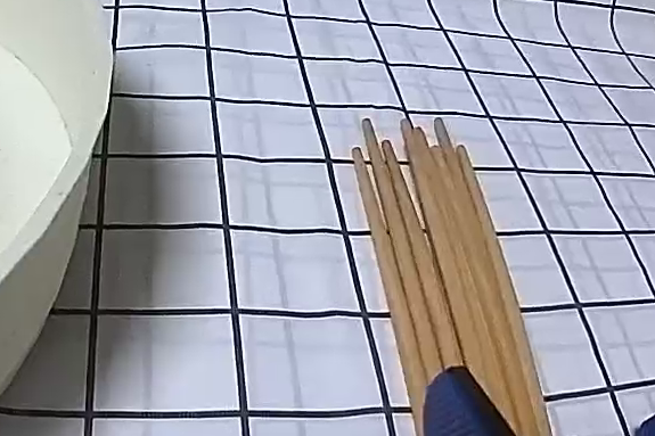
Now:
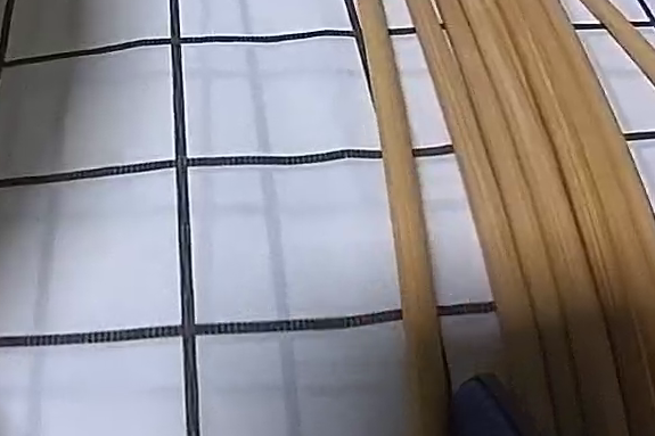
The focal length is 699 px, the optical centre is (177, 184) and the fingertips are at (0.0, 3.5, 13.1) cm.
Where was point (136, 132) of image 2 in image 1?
[203, 288]
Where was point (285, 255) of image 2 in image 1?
[299, 373]
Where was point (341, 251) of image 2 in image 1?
[333, 373]
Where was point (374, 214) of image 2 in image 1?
[356, 351]
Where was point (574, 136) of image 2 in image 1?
[485, 308]
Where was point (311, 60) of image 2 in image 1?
[314, 250]
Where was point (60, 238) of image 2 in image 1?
[156, 353]
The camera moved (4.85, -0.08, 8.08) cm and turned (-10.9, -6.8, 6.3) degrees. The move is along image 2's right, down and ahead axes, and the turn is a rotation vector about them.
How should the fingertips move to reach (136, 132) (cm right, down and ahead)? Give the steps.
Same point in image 1: (203, 288)
Lens distortion: small
With the camera's turn undone = (203, 288) rotated by (10.9, 6.8, -6.3) degrees = (290, 147)
Parallax in x = 290 - 136 = 154 px
Pixels from centre = 290 - 177 = 113 px
Depth = (focal length * move right - pixels from centre * move ahead) / parallax = (699 * 4.85 - 113 * 8.08) / 154 = (3390.15 - 913.04) / 154 = 2477.11 / 154 = 16.1 cm
Right of the camera = (x - centre x) * depth / focal length = (136 - 177) * 16.1 / 699 = -0.9 cm
Down from the camera = (y - centre y) * depth / focal length = (132 - 184) * 16.1 / 699 = -1.2 cm
From the fingertips = (right, down, depth) - fingertips = (-0.9, -1.2, 16.1) - (0.0, 3.5, 13.1) = (-0.9, -4.7, 3.0) cm
Between the fingers? no
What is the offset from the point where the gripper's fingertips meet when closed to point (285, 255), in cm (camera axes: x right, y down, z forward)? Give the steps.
Same point in image 1: (299, 373)
Lens distortion: small
With the camera's turn undone = (299, 373) rotated by (10.9, 6.8, -6.3) degrees = (395, 220)
Parallax in x = 395 - 285 = 110 px
Pixels from centre = 395 - 177 = 218 px
Depth = (focal length * move right - pixels from centre * move ahead) / parallax = (699 * 4.85 - 218 * 8.08) / 110 = (3390.15 - 1761.44) / 110 = 1628.71 / 110 = 14.8 cm
Right of the camera = (x - centre x) * depth / focal length = (285 - 177) * 14.8 / 699 = 2.3 cm
Down from the camera = (y - centre y) * depth / focal length = (255 - 184) * 14.8 / 699 = 1.5 cm
From the fingertips = (right, down, depth) - fingertips = (2.3, 1.5, 14.8) - (0.0, 3.5, 13.1) = (2.3, -2.0, 1.7) cm
Between the fingers? no
